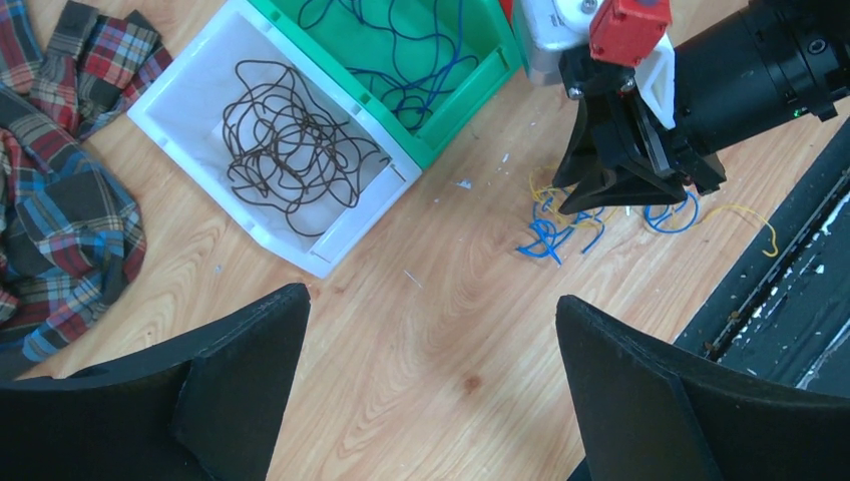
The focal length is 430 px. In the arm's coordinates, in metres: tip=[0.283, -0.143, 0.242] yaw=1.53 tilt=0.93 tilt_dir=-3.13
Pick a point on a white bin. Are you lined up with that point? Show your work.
White bin: at (178, 109)
Going straight down, the gripper lands at: (450, 281)
Error right in the picture ≈ -0.209 m
Error up in the picture ≈ 0.129 m
Picture right, in the arm's axes = (cos(yaw), sin(yaw)) = (cos(1.53), sin(1.53)) = (0.041, 0.999)
Picture up, in the arm's axes = (-sin(yaw), cos(yaw)) = (-0.999, 0.041)
Move = error right * picture right + error up * picture up = -0.209 * (0.041, 0.999) + 0.129 * (-0.999, 0.041) = (-0.137, -0.204) m
New position = tip + move = (0.283, -0.143) + (-0.137, -0.204) = (0.146, -0.347) m
Length of the move = sqrt((-0.137)^2 + (-0.204)^2) = 0.246 m
Lined up (within 0.02 m)? 0.246 >= 0.02, so no
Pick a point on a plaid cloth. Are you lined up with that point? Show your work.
Plaid cloth: at (72, 234)
Going straight down, the gripper lands at: (450, 281)
Error right in the picture ≈ -0.326 m
Error up in the picture ≈ 0.032 m
Picture right, in the arm's axes = (cos(yaw), sin(yaw)) = (cos(1.53), sin(1.53)) = (0.041, 0.999)
Picture up, in the arm's axes = (-sin(yaw), cos(yaw)) = (-0.999, 0.041)
Move = error right * picture right + error up * picture up = -0.326 * (0.041, 0.999) + 0.032 * (-0.999, 0.041) = (-0.045, -0.324) m
New position = tip + move = (0.283, -0.143) + (-0.045, -0.324) = (0.238, -0.467) m
Length of the move = sqrt((-0.045)^2 + (-0.324)^2) = 0.327 m
Lined up (within 0.02 m)? 0.327 >= 0.02, so no
